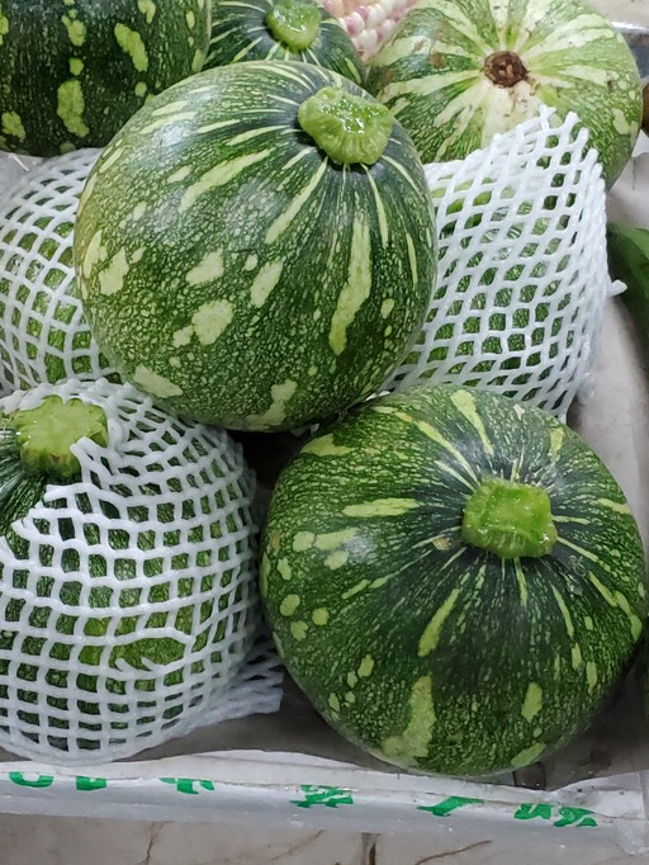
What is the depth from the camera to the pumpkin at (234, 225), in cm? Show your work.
Opposite edges: (254, 61), (254, 431)
Actual size across the line of sight ~ 15.2 cm
Size in pixels = 431 - 61 = 370 px
Focal length ~ 1030 px
Distance = focal length * actual size / size in pixels = 1030 * 15.2 / 370 = 42.3 cm
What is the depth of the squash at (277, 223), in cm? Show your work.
Opposite edges: (254, 61), (254, 432)
Actual size across the line of sight ~ 15.2 cm
Size in pixels = 432 - 61 = 371 px
Distance = focal length * actual size / size in pixels = 1030 * 15.2 / 371 = 42.2 cm
